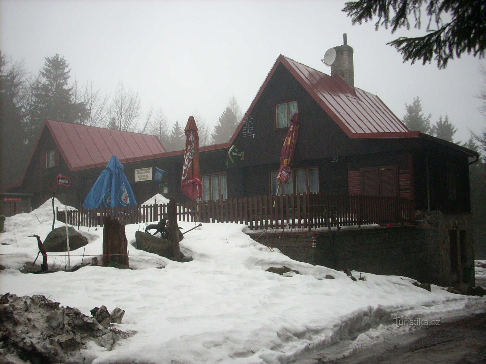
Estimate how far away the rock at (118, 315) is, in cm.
543.4
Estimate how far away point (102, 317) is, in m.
5.129
